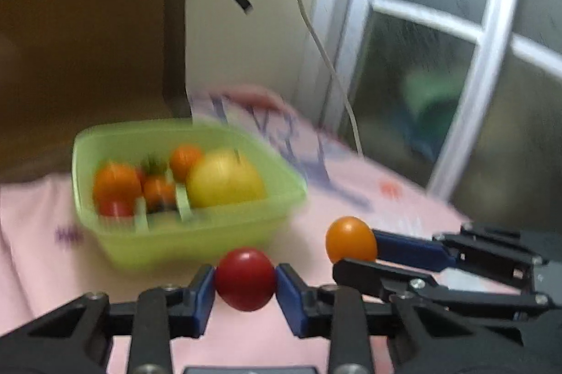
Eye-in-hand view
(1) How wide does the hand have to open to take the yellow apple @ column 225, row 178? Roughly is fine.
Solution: I'd say 2 inches.
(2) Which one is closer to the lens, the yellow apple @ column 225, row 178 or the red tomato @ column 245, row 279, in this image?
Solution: The nearer one is the red tomato.
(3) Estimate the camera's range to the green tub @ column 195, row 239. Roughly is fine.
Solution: Its depth is about 9 inches.
